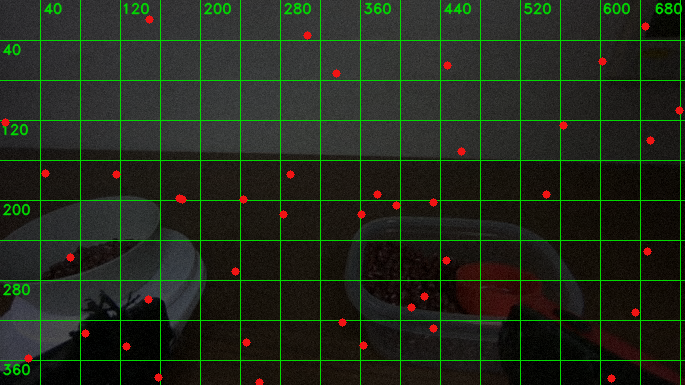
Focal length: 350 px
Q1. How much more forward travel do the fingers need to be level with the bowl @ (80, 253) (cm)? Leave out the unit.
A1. 19.5

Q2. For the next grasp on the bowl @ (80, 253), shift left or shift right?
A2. left

